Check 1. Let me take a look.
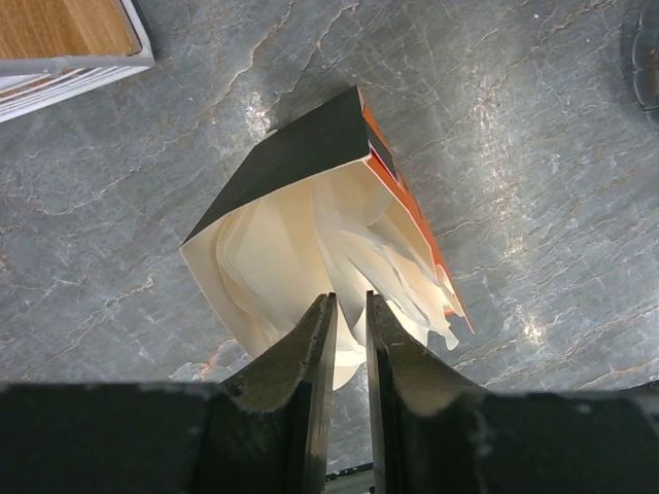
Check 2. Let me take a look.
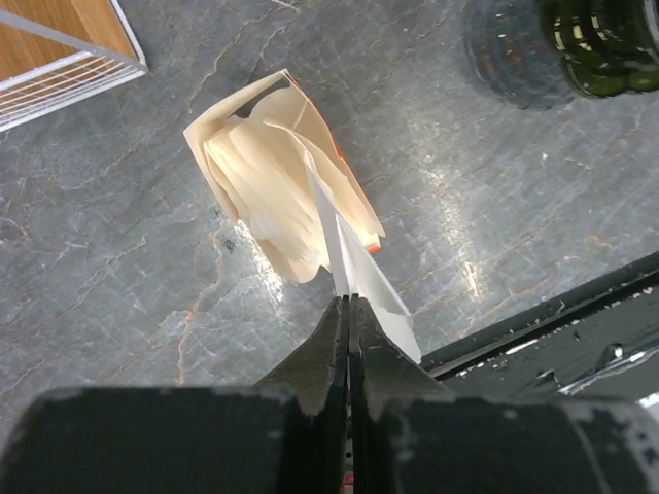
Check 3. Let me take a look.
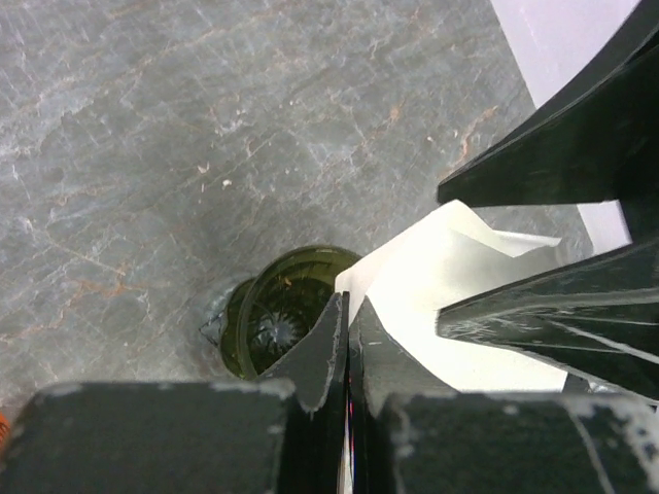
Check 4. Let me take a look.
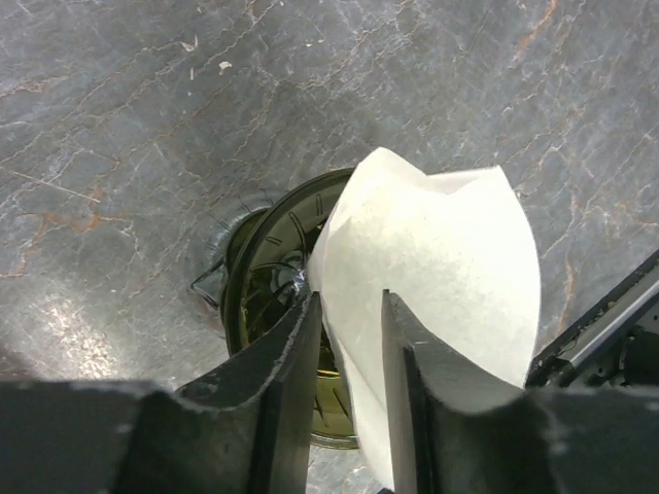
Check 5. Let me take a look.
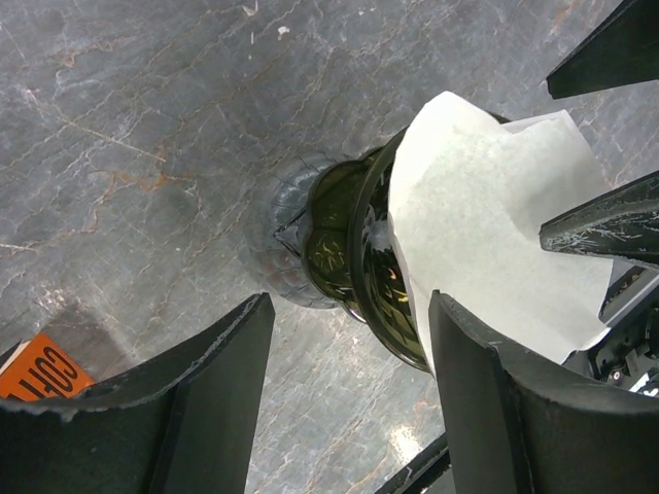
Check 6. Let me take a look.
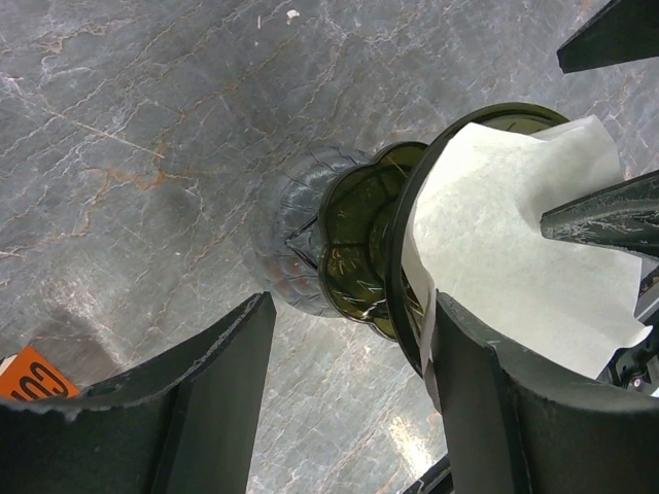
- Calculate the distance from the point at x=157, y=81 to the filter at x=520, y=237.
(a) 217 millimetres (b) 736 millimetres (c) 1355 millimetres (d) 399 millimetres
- a
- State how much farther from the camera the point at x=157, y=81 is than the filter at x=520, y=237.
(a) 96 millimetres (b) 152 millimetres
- a
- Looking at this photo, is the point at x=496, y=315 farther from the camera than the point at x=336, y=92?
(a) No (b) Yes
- a
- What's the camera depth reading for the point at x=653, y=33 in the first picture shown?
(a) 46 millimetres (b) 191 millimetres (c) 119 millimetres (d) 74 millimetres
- b
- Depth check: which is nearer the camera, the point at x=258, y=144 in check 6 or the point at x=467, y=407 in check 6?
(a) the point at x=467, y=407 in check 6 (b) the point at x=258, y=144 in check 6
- a
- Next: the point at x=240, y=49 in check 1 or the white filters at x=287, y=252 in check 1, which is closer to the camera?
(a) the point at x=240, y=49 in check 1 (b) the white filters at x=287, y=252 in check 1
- b
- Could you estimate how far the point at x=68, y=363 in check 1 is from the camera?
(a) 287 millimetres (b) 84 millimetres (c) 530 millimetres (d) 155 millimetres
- a
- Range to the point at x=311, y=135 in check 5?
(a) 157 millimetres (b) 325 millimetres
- b
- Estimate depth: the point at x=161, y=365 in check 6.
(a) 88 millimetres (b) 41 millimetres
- a
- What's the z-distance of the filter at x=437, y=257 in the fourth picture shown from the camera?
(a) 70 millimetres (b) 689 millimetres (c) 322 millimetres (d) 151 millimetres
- d
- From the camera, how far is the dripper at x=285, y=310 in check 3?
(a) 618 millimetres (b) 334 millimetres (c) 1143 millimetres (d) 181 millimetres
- b
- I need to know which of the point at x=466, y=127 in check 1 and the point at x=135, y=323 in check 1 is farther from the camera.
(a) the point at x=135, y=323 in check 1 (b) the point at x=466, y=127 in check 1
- a
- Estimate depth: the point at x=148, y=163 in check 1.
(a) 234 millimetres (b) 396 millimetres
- a
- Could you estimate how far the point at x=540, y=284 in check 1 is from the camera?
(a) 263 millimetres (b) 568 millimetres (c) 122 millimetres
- a
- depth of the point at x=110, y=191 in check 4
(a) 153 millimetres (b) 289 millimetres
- b
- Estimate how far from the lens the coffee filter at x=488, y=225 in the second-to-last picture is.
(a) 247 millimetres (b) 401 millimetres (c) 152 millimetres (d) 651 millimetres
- c
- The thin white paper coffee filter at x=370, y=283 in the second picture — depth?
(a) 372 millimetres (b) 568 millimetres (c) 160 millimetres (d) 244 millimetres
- c
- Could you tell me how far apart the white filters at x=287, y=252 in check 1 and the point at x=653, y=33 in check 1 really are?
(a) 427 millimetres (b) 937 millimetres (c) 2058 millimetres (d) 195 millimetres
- d
